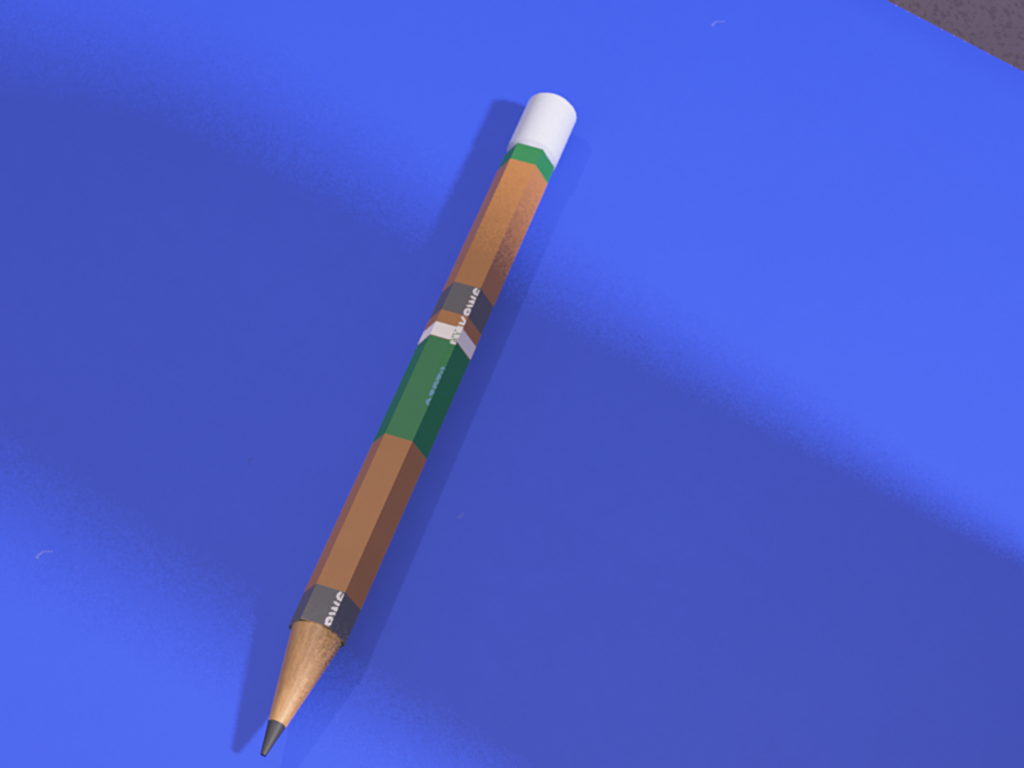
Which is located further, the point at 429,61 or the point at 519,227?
the point at 429,61

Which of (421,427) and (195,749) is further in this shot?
(421,427)

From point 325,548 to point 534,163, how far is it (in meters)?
0.086

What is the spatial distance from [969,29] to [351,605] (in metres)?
0.174

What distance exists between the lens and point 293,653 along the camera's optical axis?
320mm

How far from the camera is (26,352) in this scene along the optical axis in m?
0.363

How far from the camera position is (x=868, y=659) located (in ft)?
1.082

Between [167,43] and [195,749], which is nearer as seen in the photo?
[195,749]

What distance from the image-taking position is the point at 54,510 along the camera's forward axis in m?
0.344

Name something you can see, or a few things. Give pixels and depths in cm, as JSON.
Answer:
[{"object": "pencil", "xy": [418, 408], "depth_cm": 34.6}]

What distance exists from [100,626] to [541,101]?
128 millimetres

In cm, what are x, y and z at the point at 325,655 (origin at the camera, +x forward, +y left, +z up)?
(32.1, 2.9, -4.2)

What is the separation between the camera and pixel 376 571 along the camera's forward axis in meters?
0.332

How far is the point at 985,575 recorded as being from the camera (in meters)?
0.339

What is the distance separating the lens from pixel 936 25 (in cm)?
41.1

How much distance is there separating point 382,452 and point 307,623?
33mm

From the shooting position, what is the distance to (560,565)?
0.339 metres

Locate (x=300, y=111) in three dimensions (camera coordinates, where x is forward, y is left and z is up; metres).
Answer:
(0.396, 0.040, 0.052)
